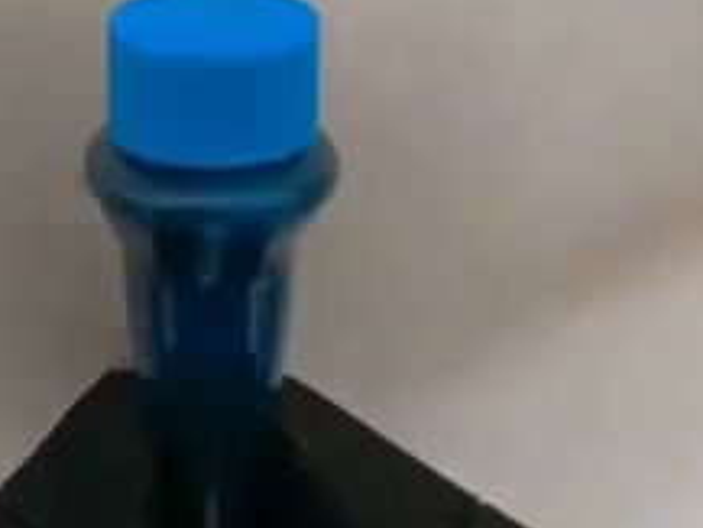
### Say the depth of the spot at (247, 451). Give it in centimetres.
Its depth is about 9.1 centimetres.

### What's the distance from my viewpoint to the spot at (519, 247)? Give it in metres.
It's 0.120 metres away.

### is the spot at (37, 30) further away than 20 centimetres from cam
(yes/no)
No

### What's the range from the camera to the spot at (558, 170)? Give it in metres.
I'd say 0.118 metres.

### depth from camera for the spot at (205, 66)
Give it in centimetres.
The spot at (205, 66) sits about 7.6 centimetres away.

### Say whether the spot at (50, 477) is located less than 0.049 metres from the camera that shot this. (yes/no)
No

